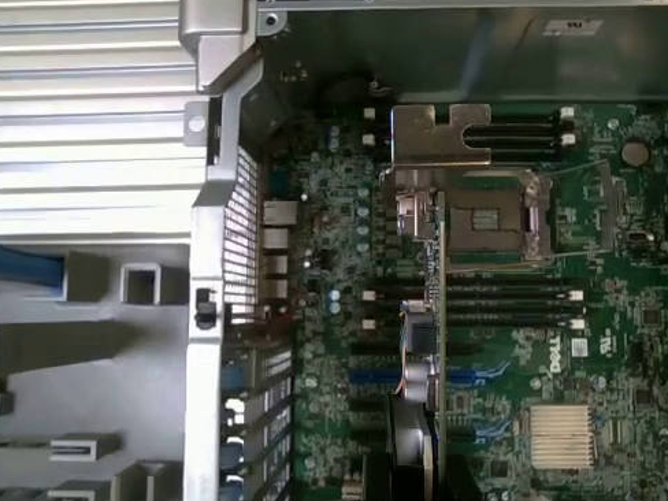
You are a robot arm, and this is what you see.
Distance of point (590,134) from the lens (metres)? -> 0.40 m
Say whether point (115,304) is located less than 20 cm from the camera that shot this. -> Nope
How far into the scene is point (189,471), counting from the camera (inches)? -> 10 in
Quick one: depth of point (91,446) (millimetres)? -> 407 mm
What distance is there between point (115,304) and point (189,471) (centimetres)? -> 23 cm
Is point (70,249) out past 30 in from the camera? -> Nope
